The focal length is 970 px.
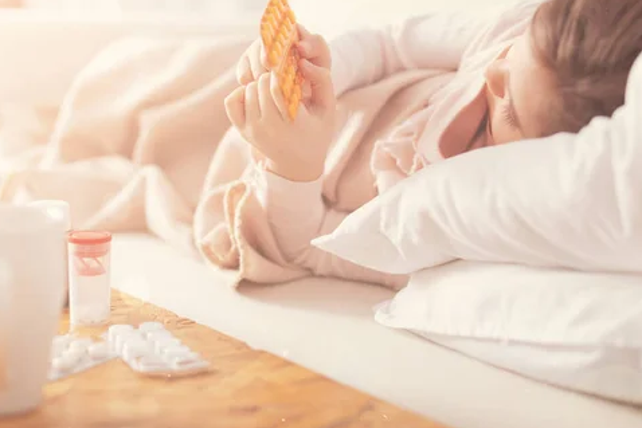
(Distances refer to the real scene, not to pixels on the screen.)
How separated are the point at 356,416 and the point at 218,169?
674 mm

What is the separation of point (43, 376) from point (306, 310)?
1.16 feet

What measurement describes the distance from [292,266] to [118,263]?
0.23m

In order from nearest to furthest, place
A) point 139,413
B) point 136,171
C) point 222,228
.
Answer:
point 139,413 < point 222,228 < point 136,171

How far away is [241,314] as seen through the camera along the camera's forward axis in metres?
0.90

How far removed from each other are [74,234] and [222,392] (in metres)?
0.26

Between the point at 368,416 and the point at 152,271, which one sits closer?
the point at 368,416

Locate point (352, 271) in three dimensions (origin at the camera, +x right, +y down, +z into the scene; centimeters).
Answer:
(3, 6, 99)

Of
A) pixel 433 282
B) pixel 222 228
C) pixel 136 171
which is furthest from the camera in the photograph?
pixel 136 171

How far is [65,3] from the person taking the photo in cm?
271

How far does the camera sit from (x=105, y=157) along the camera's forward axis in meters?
1.47

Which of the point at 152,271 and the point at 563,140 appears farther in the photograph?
the point at 152,271

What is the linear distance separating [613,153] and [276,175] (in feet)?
1.31

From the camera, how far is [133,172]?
4.52ft

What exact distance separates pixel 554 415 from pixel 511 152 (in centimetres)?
21

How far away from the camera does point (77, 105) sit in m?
1.52

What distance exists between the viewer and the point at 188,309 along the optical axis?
0.93 m

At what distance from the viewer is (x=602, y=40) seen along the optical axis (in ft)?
2.49

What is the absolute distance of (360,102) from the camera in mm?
1066

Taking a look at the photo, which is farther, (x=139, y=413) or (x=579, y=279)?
(x=579, y=279)

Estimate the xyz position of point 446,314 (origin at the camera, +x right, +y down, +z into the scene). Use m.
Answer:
(0.10, 0.08, 0.76)

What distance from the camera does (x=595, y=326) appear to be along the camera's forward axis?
65 cm

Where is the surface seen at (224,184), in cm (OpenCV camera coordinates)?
(-12, -4, 119)
